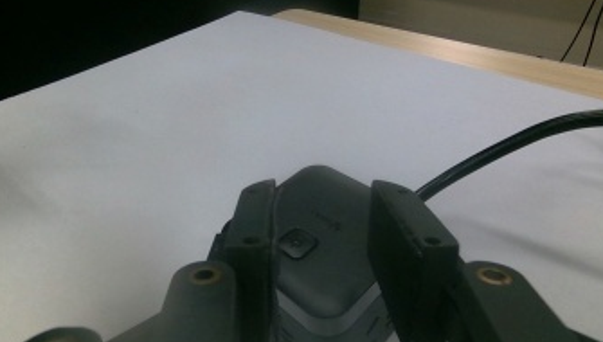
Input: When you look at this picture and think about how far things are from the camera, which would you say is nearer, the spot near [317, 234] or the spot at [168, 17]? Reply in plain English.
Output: The spot near [317, 234], it seems.
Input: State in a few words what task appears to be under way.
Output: Grasping a dark handheld device
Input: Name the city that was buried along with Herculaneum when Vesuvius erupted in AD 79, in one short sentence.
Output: The city was Pompeii.
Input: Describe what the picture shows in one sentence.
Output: Two dark gripper fingers sit on either side of a dark grey device with a small square button, on a white surface with a black cable running off to the right.
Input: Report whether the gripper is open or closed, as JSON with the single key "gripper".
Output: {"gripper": "open"}
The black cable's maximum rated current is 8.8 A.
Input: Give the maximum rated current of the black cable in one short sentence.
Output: The black cable's maximum rated current is 8.8 A.
